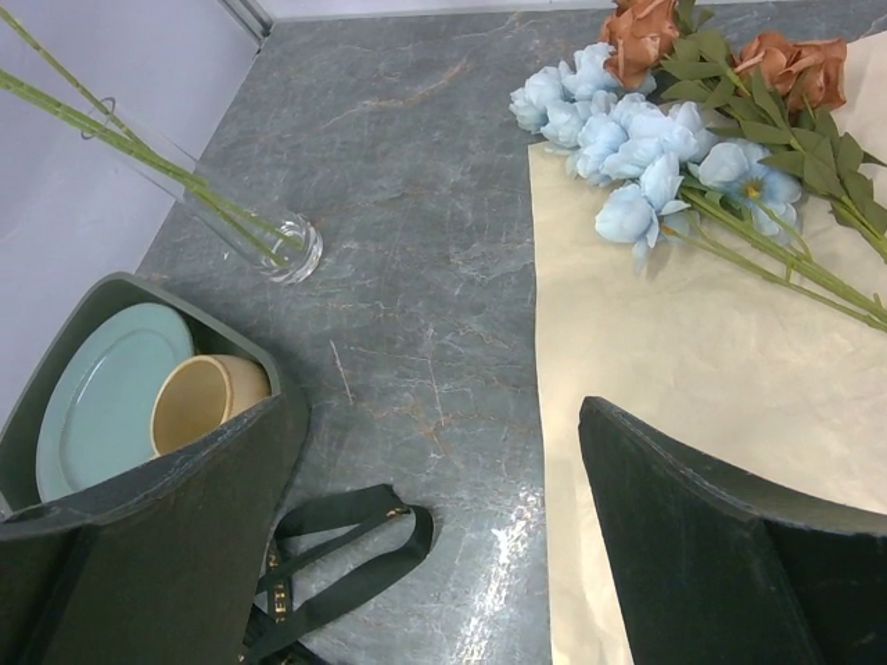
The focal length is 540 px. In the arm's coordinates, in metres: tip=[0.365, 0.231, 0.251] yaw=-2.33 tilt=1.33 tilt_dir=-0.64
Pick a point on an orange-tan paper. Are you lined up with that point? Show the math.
Orange-tan paper: pixel (762, 377)
Spot straight below the gripper: (600, 507)
Error right in the picture ≈ 0.106 m
Error up in the picture ≈ 0.068 m
Picture right, in the arm's axes = (cos(yaw), sin(yaw)) = (cos(-2.33), sin(-2.33)) = (-0.688, -0.725)
Picture up, in the arm's axes = (-sin(yaw), cos(yaw)) = (0.725, -0.688)
Move = error right × picture right + error up × picture up = 0.106 × (-0.688, -0.725) + 0.068 × (0.725, -0.688) = (-0.024, -0.124) m
New position = tip + move = (0.365, 0.231) + (-0.024, -0.124) = (0.341, 0.107) m
Distance to move = √((-0.024)² + (-0.124)²) = 0.126 m
Lined up (within 0.02 m)? 0.126 ≥ 0.02, so no
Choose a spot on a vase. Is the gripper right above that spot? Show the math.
Vase: pixel (269, 236)
Spot straight below the gripper: (600, 507)
Error right in the picture ≈ -0.261 m
Error up in the picture ≈ 0.253 m
Picture right, in the arm's axes = (cos(yaw), sin(yaw)) = (cos(-2.33), sin(-2.33)) = (-0.688, -0.725)
Picture up, in the arm's axes = (-sin(yaw), cos(yaw)) = (0.725, -0.688)
Move = error right × picture right + error up × picture up = -0.261 × (-0.688, -0.725) + 0.253 × (0.725, -0.688) = (0.363, 0.015) m
New position = tip + move = (0.365, 0.231) + (0.363, 0.015) = (0.728, 0.246) m
Distance to move = √(0.363² + 0.015²) = 0.363 m
Lined up (within 0.02 m)? 0.363 ≥ 0.02, so no
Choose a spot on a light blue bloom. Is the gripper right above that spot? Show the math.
Light blue bloom: pixel (731, 169)
Spot straight below the gripper: (600, 507)
Error right in the picture ≈ 0.115 m
Error up in the picture ≈ 0.187 m
Picture right, in the arm's axes = (cos(yaw), sin(yaw)) = (cos(-2.33), sin(-2.33)) = (-0.688, -0.725)
Picture up, in the arm's axes = (-sin(yaw), cos(yaw)) = (0.725, -0.688)
Move = error right × picture right + error up × picture up = 0.115 × (-0.688, -0.725) + 0.187 × (0.725, -0.688) = (0.056, -0.212) m
New position = tip + move = (0.365, 0.231) + (0.056, -0.212) = (0.421, 0.019) m
Distance to move = √(0.056² + (-0.212)²) = 0.219 m
Lined up (within 0.02 m)? 0.219 ≥ 0.02, so no
